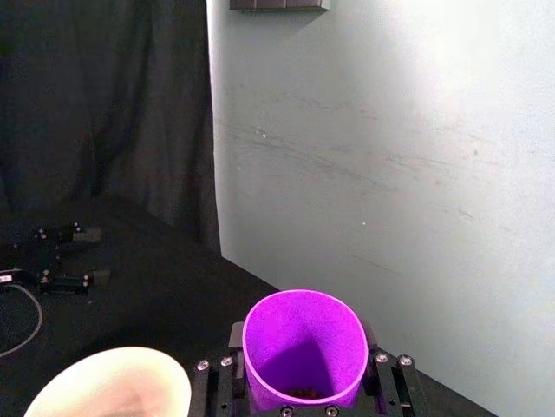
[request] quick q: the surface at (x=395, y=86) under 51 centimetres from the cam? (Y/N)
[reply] N.
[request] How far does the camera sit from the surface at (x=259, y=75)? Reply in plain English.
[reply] The image puts the surface at (x=259, y=75) at a depth of 87.1 centimetres.
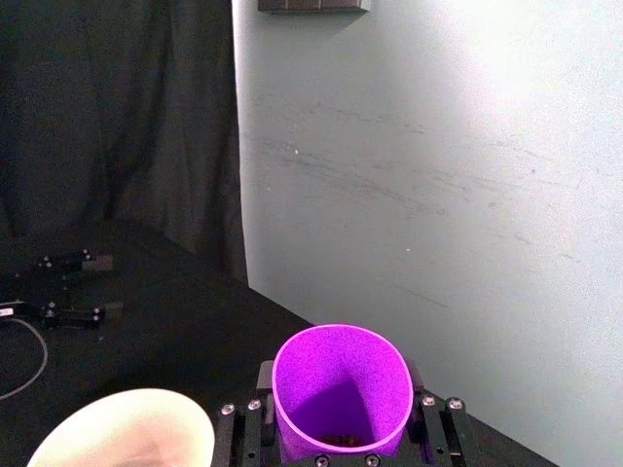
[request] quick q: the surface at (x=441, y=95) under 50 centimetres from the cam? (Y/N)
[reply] N.
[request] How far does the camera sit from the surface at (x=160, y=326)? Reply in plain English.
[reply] The image puts the surface at (x=160, y=326) at a depth of 56.0 centimetres.
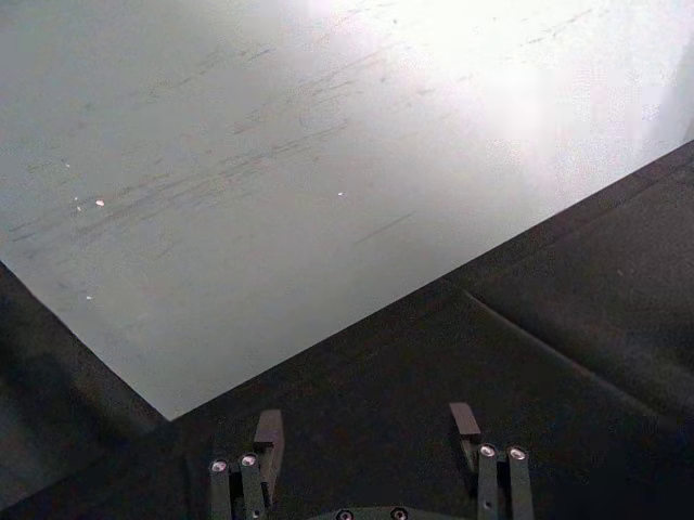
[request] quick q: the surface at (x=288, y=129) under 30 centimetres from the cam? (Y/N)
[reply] N.
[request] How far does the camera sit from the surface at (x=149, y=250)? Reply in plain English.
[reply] The image puts the surface at (x=149, y=250) at a depth of 62.4 centimetres.
